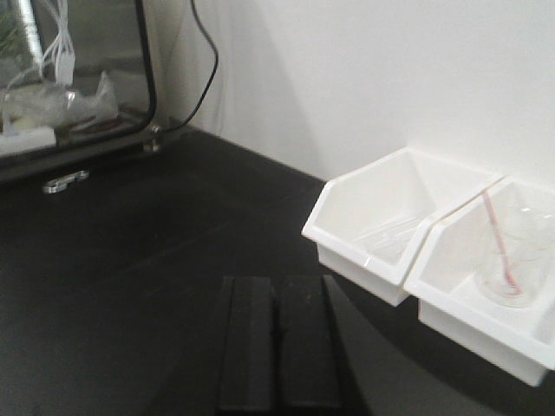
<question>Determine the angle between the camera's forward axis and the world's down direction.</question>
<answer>61 degrees.</answer>
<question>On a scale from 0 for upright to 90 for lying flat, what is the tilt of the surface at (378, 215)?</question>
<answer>6 degrees.</answer>
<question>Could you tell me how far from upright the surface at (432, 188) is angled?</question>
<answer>5 degrees.</answer>
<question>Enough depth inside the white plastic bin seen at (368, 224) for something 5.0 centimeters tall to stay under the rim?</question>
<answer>Yep.</answer>
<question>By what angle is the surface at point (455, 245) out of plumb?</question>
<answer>3 degrees.</answer>
